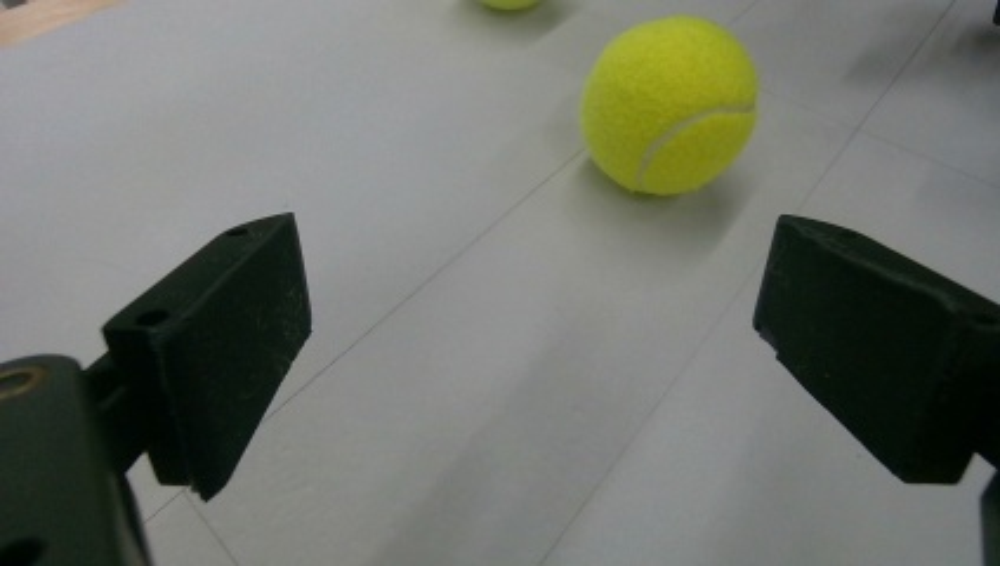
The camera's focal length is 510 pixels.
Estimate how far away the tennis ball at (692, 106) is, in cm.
18.5
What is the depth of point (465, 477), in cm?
15.2
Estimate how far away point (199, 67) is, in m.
0.276
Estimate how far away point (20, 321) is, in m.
0.181
